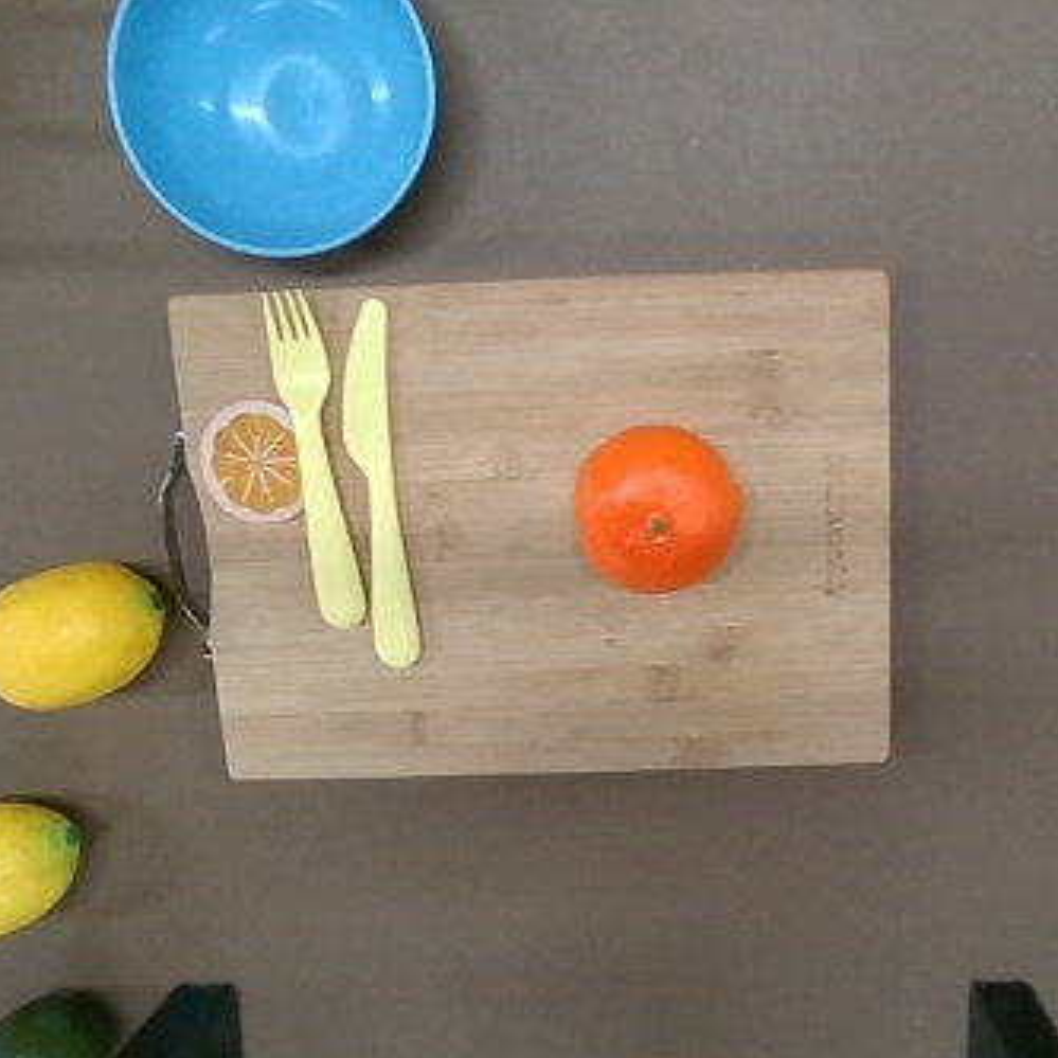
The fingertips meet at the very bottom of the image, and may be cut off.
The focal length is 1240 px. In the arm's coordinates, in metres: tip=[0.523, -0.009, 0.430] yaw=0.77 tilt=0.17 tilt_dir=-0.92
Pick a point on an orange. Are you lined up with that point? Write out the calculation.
Orange: pixel (659, 497)
Where the gripper would land: (679, 466)
Offset right in the picture ≈ -0.009 m
Offset up in the picture ≈ -0.012 m
Picture right, in the arm's axes = (cos(yaw), sin(yaw)) = (cos(0.77), sin(0.77)) = (0.718, 0.696)
Picture up, in the arm's axes = (-sin(yaw), cos(yaw)) = (-0.696, 0.718)
Move = offset right · picture right + offset up · picture up = -0.009 · (0.718, 0.696) + (-0.012) · (-0.696, 0.718) = (0.002, -0.015) m
Goal = tip + move = (0.523, -0.009) + (0.002, -0.015) = (0.525, -0.024) m
Length of the move = √(0.002² + (-0.015)²) = 0.015 m
Lined up (within 0.02 m)? 0.015 < 0.02, so yes
